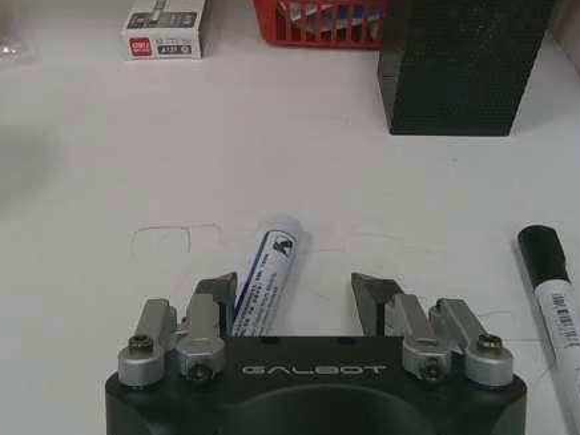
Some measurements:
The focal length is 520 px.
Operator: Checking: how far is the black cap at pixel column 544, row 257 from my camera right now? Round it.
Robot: 23 centimetres.
